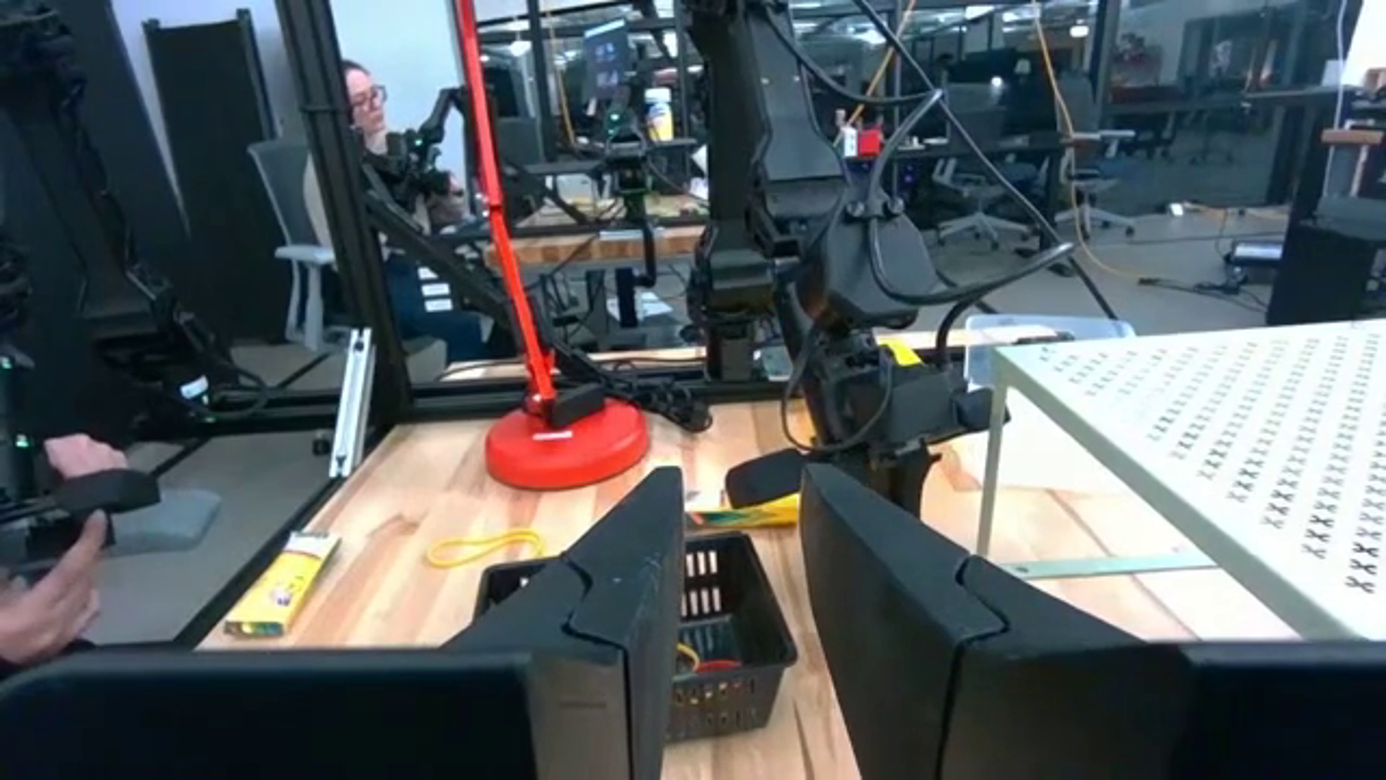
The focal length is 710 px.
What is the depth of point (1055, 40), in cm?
404.3
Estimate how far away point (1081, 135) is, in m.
4.04
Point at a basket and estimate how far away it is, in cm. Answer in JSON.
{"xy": [733, 629], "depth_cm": 41.8}
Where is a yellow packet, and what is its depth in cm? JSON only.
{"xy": [263, 616], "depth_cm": 43.8}
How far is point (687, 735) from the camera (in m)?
0.34
